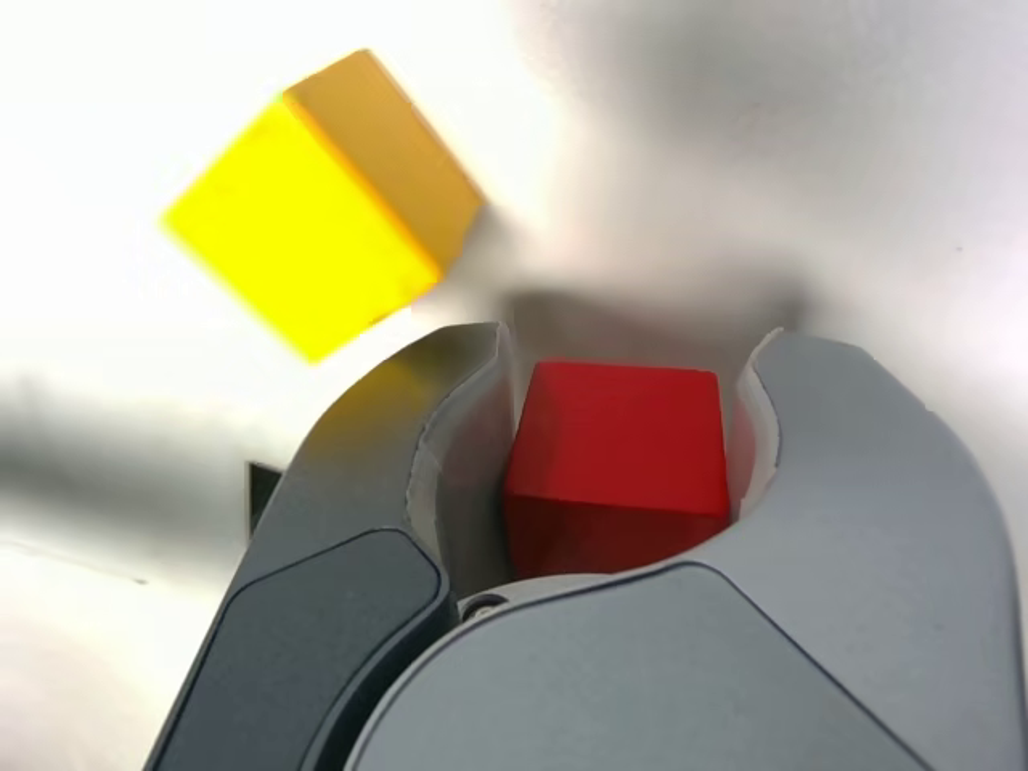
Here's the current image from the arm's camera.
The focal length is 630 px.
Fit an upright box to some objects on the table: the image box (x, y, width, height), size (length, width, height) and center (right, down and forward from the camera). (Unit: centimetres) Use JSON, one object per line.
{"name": "yellow cube", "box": [167, 51, 315, 309], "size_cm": [4.0, 3.8, 4.1], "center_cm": [-3.6, -3.8, 13.1]}

